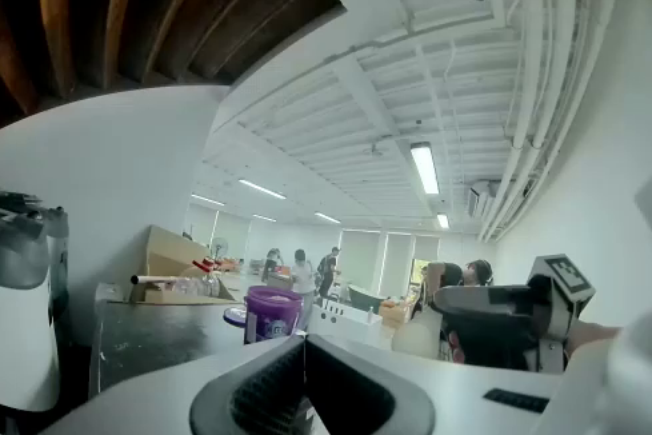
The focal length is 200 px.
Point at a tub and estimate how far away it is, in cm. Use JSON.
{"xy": [274, 314], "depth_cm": 49.1}
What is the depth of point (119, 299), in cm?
87.2
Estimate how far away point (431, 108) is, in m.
1.504
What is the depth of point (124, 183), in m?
1.128
